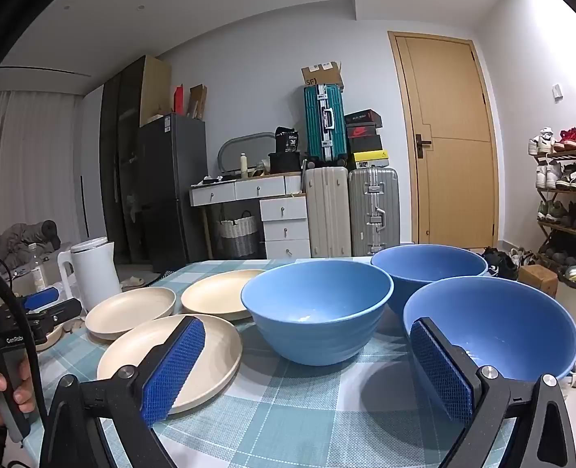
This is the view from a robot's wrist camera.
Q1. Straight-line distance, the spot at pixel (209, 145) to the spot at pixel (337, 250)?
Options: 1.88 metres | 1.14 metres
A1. 1.88 metres

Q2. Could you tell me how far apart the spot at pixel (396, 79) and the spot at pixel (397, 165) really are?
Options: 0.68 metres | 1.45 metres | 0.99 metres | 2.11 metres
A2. 0.99 metres

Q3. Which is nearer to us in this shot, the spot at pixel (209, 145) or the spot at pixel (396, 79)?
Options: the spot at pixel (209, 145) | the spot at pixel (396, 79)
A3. the spot at pixel (396, 79)

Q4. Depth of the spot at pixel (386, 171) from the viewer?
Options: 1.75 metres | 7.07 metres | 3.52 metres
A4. 1.75 metres

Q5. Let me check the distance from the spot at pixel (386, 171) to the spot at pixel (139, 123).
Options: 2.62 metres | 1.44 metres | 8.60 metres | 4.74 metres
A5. 2.62 metres

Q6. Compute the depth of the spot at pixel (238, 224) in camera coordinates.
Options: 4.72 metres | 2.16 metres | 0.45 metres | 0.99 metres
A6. 2.16 metres

